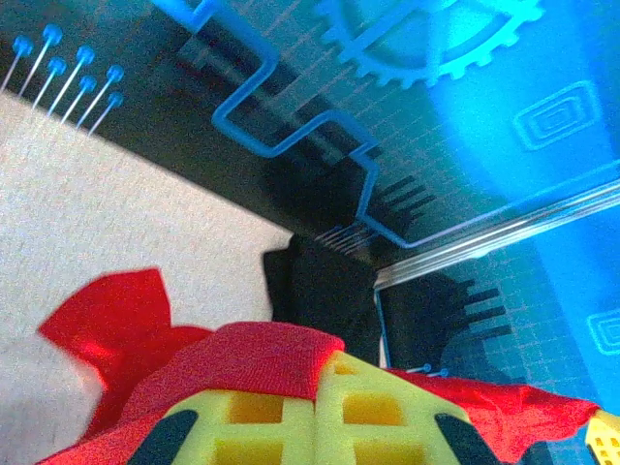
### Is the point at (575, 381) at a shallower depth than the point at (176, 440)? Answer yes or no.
No.

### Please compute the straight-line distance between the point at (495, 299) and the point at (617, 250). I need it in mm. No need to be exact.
Straight line: 246 mm.

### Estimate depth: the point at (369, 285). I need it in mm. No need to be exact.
Roughly 840 mm from the viewpoint.

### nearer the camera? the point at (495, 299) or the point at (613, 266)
The point at (613, 266) is the nearer one.

